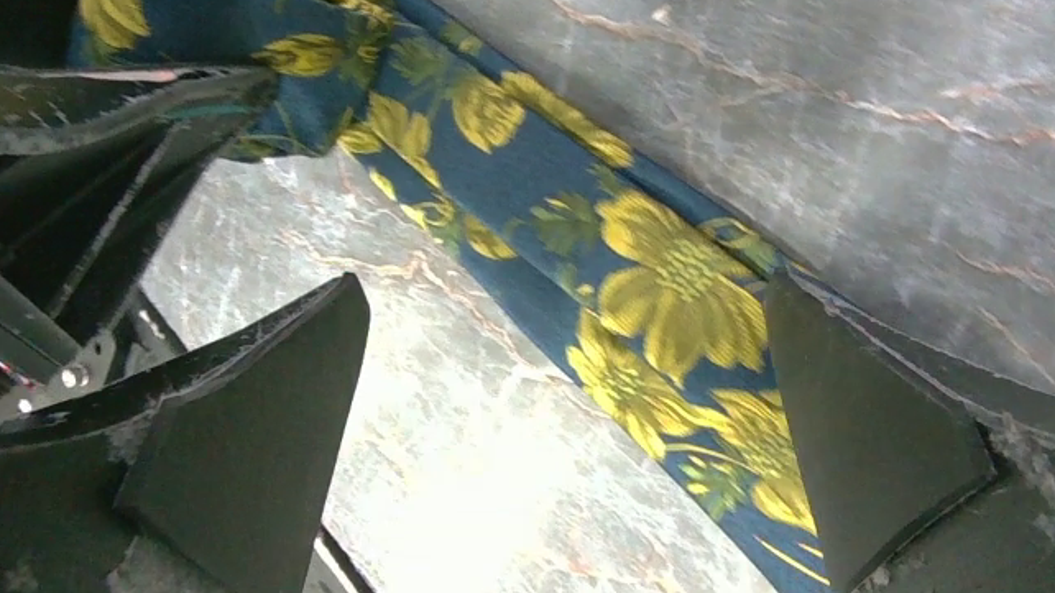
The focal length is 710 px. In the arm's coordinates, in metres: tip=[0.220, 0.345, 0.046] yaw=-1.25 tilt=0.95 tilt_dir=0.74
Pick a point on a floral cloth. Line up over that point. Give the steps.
Floral cloth: pixel (620, 266)
Going straight down, the gripper lands at: (622, 273)
Offset right in the picture ≈ -0.001 m
Offset up in the picture ≈ 0.001 m
Picture right, in the arm's axes = (cos(yaw), sin(yaw)) = (cos(-1.25), sin(-1.25)) = (0.315, -0.949)
Picture up, in the arm's axes = (-sin(yaw), cos(yaw)) = (0.949, 0.315)
Move = offset right * picture right + offset up * picture up = -0.001 * (0.315, -0.949) + 0.001 * (0.949, 0.315) = (0.001, 0.001) m
Target = tip + move = (0.220, 0.345) + (0.001, 0.001) = (0.221, 0.346) m
Length of the move = sqrt(0.001^2 + 0.001^2) = 0.001 m
Already lined up (within 0.02 m)? 0.001 < 0.02, so yes
